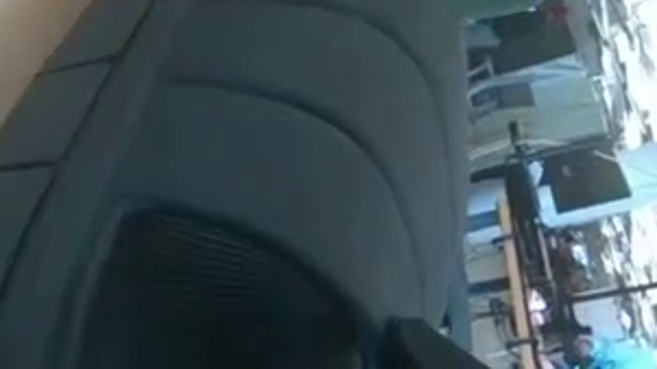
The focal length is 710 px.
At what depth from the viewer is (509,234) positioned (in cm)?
443.4

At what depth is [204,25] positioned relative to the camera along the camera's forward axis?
128mm

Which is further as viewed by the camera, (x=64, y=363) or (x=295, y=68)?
(x=295, y=68)

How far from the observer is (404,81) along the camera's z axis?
13.4 centimetres

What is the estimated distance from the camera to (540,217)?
4.49m

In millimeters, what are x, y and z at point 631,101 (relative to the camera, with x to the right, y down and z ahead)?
(1956, -529, 4736)

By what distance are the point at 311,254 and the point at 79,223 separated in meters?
0.03

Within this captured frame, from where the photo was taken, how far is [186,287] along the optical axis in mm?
101

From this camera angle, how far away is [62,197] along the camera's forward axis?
0.324 feet

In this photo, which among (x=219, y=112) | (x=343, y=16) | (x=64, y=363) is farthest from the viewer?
(x=343, y=16)

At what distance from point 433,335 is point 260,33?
61 millimetres

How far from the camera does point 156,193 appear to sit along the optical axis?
0.327 ft

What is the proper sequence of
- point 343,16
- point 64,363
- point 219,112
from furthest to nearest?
point 343,16, point 219,112, point 64,363

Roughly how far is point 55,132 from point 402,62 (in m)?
0.06

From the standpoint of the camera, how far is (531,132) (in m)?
4.82

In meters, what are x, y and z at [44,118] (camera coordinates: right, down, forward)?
(-0.045, -0.010, 0.112)

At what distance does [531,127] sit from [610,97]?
20.87 inches

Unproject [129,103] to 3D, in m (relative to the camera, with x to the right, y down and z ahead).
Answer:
(-0.031, -0.013, 0.111)

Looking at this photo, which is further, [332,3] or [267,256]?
[332,3]

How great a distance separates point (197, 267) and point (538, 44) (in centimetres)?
510.2

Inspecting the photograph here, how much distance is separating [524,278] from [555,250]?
1.049 feet

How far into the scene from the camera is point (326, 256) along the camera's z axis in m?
0.10
